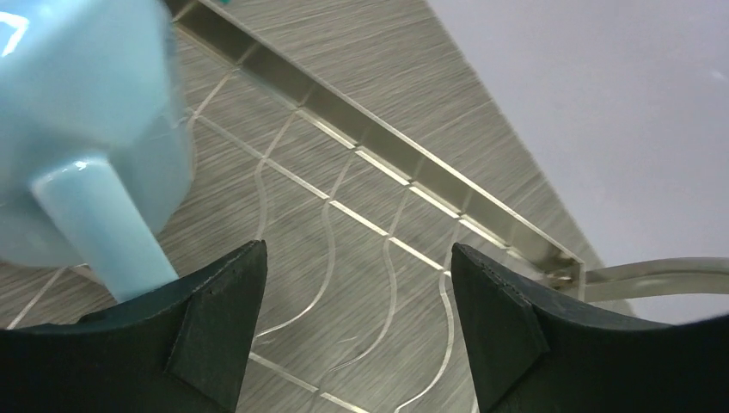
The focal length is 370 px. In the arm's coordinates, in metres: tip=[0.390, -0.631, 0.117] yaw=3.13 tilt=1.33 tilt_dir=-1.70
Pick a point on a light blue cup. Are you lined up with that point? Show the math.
Light blue cup: pixel (97, 159)
Spot straight below the gripper: (299, 294)
Error right in the picture: about -0.084 m
Error up in the picture: about 0.002 m
Picture right, in the arm's axes = (cos(yaw), sin(yaw)) = (cos(3.13), sin(3.13)) = (-1.000, 0.012)
Picture up, in the arm's axes = (-sin(yaw), cos(yaw)) = (-0.012, -1.000)
Move = error right * picture right + error up * picture up = -0.084 * (-1.000, 0.012) + 0.002 * (-0.012, -1.000) = (0.084, -0.003) m
Goal = tip + move = (0.390, -0.631) + (0.084, -0.003) = (0.474, -0.634) m
Distance to move = sqrt(0.084^2 + (-0.003)^2) = 0.084 m
Lined up (within 0.02 m)? 0.084 >= 0.02, so no
